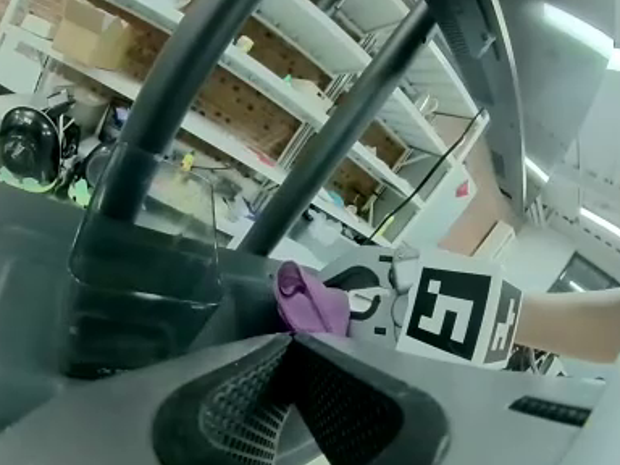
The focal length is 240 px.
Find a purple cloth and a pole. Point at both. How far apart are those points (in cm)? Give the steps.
Purple cloth: at (312, 307), depth ~ 22.0 cm
Pole: at (320, 159), depth ~ 31.8 cm
Gap across the image ~ 16.4 cm
Depth gap = 31.8 - 22.0 = 9.8 cm
Distance = sqrt(gap across the image**2 + depth gap**2) = sqrt(16.4**2 + 9.8**2) = 19.1 cm
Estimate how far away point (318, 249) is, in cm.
178.6
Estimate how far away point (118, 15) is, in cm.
122.8
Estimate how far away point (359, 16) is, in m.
1.47
